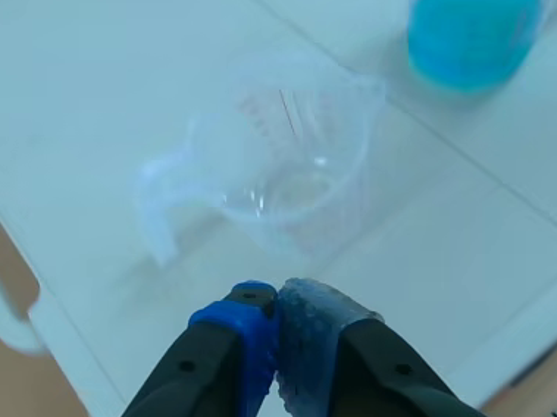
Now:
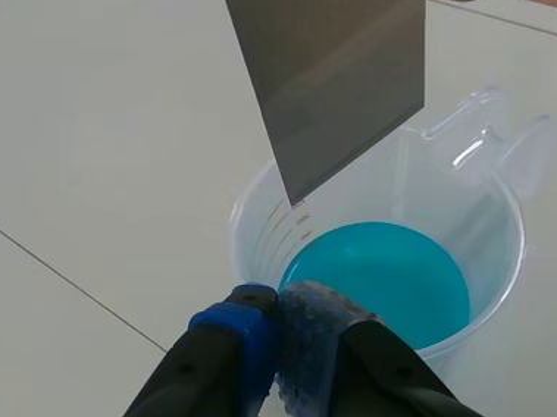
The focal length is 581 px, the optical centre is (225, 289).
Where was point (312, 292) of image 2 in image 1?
on the gripper
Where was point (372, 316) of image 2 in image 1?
on the gripper
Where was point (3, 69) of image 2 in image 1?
out of view
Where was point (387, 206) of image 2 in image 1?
out of view
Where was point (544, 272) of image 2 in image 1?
out of view
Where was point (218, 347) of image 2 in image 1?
on the gripper
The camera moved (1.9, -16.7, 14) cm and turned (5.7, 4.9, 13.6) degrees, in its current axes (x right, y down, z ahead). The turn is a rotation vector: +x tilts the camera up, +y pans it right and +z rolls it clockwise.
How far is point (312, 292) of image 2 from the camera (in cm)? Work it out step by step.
Same point in image 1: it moves with the camera, so can't triangulate
Depth by eye ≈ 12.3 cm
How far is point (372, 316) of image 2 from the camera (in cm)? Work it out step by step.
Same point in image 1: it moves with the camera, so can't triangulate
Depth by eye ≈ 11.0 cm
